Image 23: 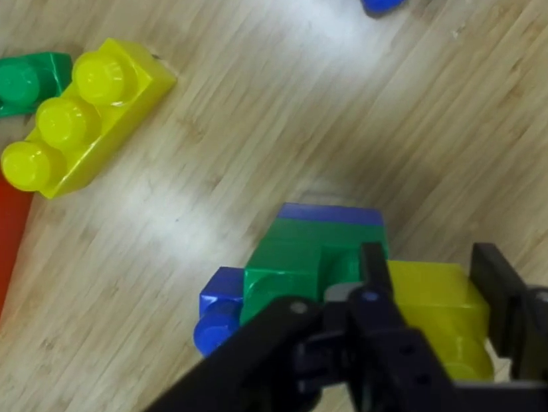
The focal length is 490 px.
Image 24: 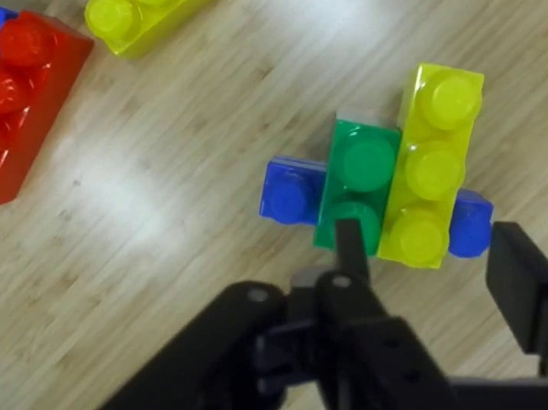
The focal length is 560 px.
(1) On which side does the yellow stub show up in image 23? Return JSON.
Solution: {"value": "left"}
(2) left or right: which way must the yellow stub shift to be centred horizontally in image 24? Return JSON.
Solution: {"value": "left"}
